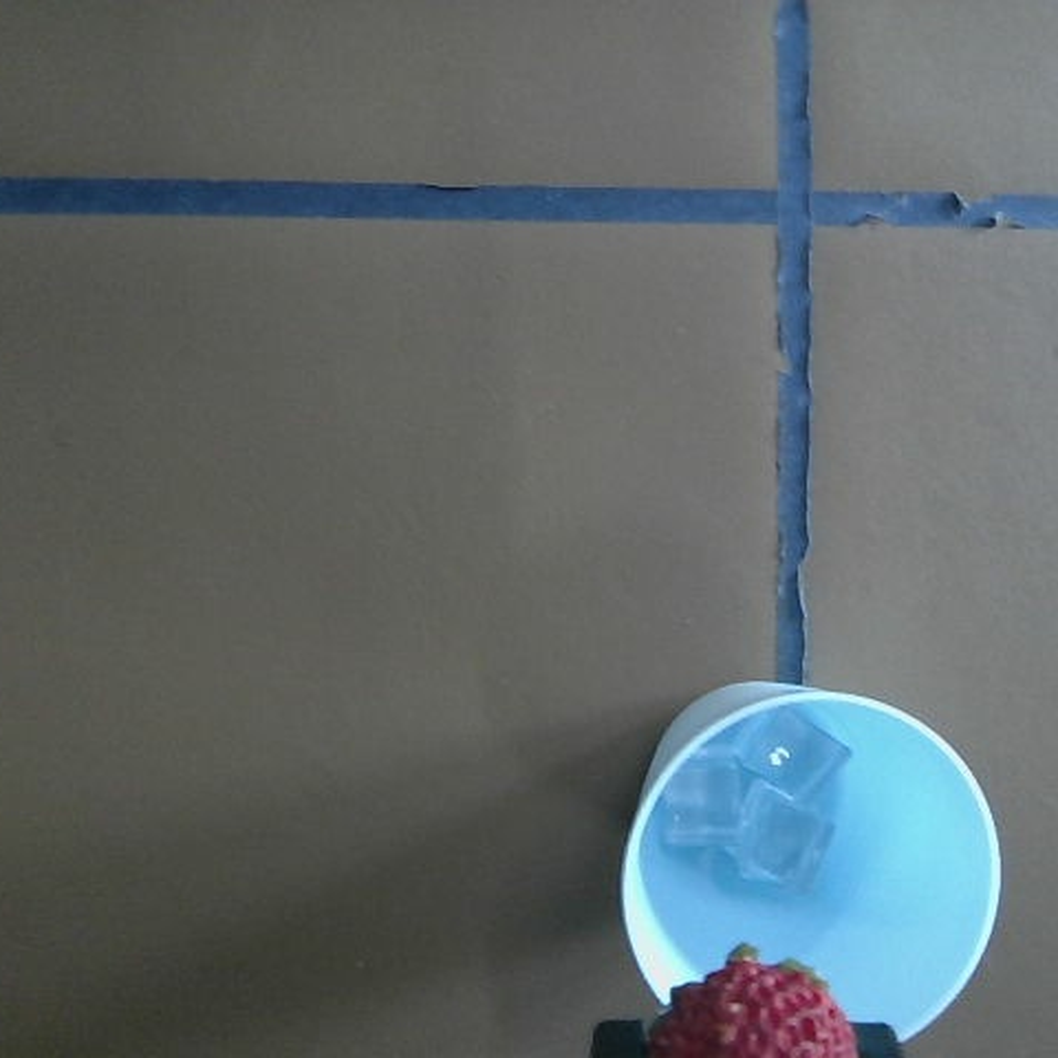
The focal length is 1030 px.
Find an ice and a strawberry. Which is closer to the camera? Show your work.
Ice: at (787, 750), depth ≈ 27.8 cm
Strawberry: at (752, 1008), depth ≈ 14.6 cm
Comparison: 14.6 < 27.8
Answer: strawberry
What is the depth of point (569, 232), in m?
0.284
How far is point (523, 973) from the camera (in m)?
0.284
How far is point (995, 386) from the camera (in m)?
0.296
